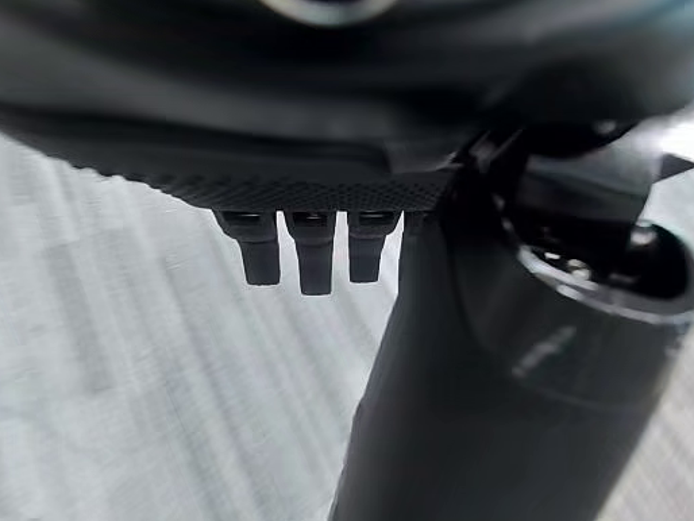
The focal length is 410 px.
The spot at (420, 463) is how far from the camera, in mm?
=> 83 millimeters
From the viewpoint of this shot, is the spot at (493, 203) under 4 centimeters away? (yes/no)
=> no
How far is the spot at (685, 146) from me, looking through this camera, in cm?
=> 6.1 centimeters
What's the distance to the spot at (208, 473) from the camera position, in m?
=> 0.635 meters
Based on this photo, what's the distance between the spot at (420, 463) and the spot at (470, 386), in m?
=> 0.024 meters
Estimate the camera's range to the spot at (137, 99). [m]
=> 0.055 meters
